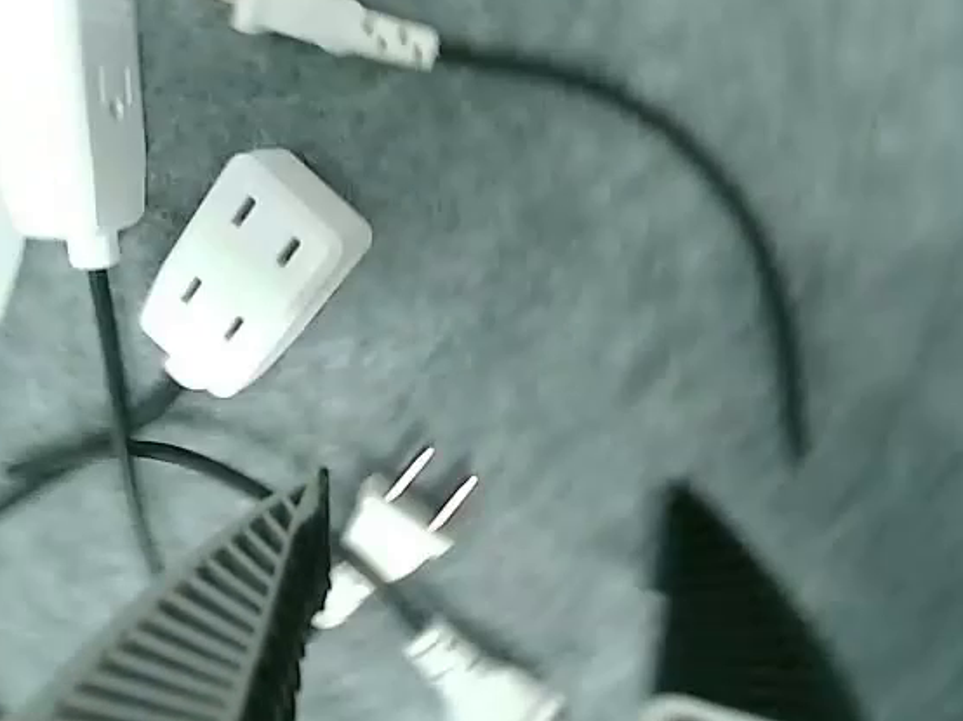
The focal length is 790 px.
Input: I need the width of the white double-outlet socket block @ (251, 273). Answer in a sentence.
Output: To grasp the white double-outlet socket block @ (251, 273), the gripper must open about 3.0 centimetres.
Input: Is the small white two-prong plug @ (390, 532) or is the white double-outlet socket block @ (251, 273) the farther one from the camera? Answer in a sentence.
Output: Seen from the camera, of the small white two-prong plug @ (390, 532) and the white double-outlet socket block @ (251, 273) the further one is the small white two-prong plug.
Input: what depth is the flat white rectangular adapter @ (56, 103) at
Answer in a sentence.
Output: From the viewpoint of this photo, the flat white rectangular adapter @ (56, 103) is 14.8 centimetres away.
